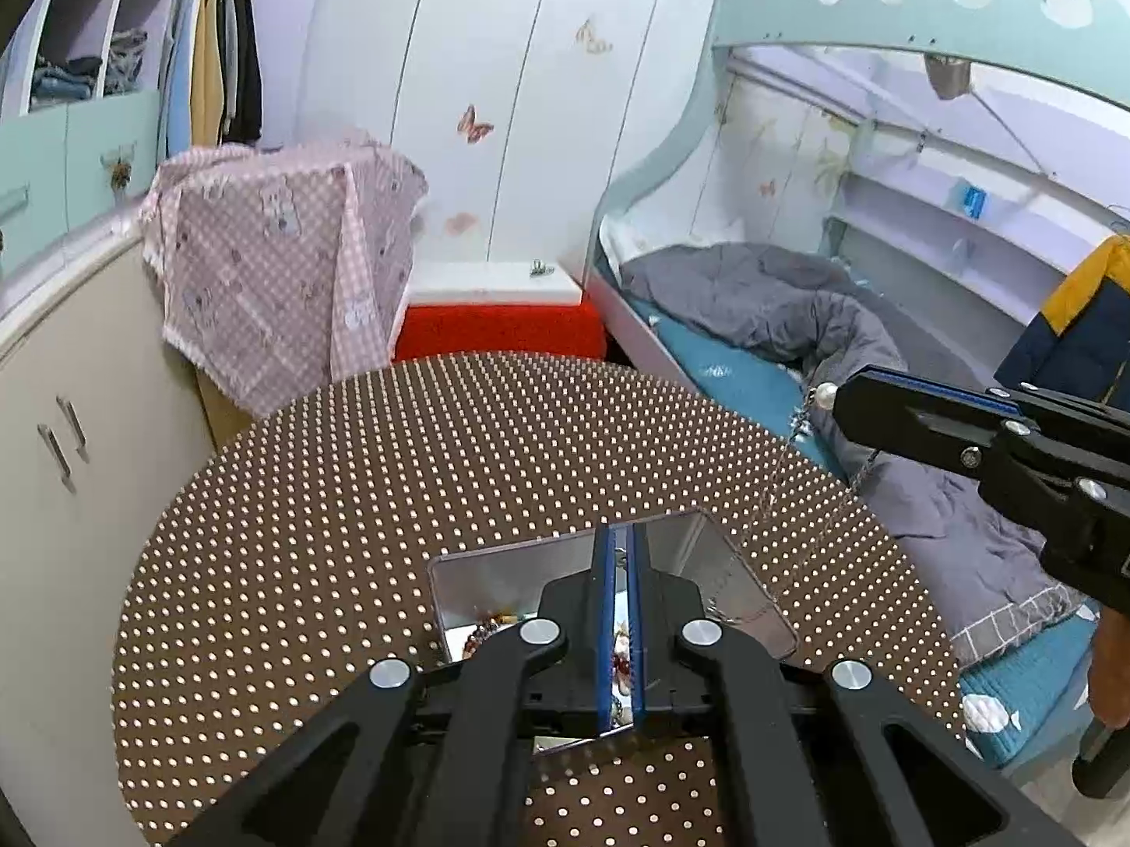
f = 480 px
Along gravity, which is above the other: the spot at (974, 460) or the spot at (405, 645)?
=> spot at (974, 460)
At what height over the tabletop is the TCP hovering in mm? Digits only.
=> 133
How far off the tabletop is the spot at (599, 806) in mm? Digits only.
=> 0
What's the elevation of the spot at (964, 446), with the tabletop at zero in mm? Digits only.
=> 195
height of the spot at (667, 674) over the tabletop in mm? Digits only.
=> 161
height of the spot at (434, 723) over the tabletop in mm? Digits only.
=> 153
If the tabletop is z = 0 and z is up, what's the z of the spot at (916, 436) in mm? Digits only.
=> 189
